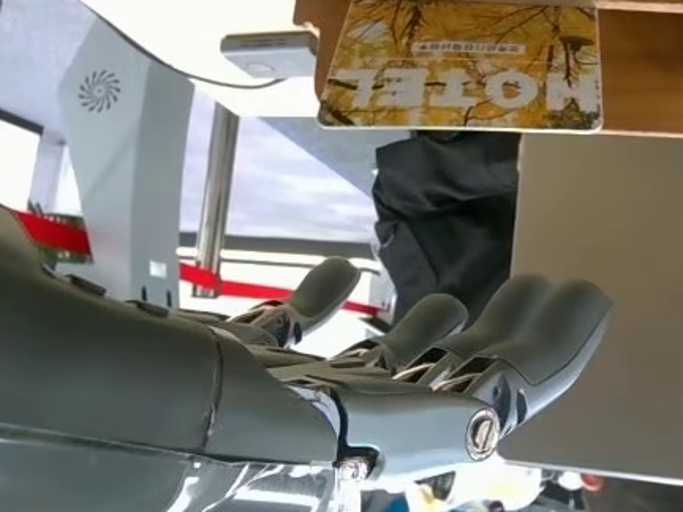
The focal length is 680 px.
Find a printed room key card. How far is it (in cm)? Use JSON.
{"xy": [441, 64], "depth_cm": 14.5}
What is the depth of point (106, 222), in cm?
126.1
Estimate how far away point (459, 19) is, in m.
0.15
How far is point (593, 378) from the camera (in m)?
0.30
